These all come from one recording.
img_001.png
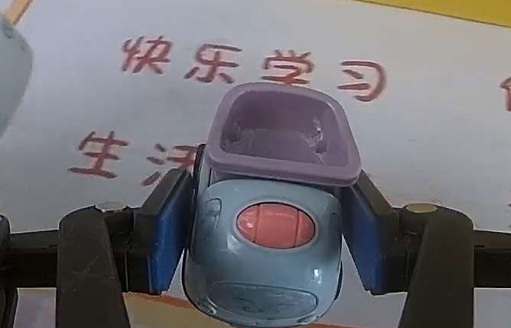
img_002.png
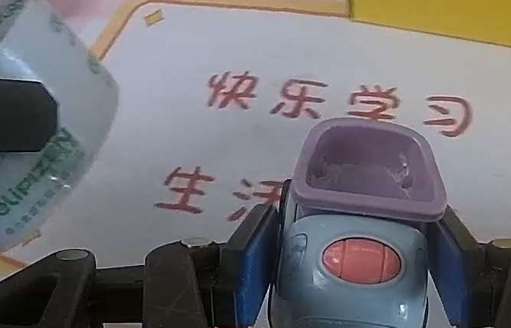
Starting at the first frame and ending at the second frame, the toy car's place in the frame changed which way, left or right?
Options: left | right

right

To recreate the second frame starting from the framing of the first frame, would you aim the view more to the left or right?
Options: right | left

left

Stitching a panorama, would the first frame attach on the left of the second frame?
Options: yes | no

no

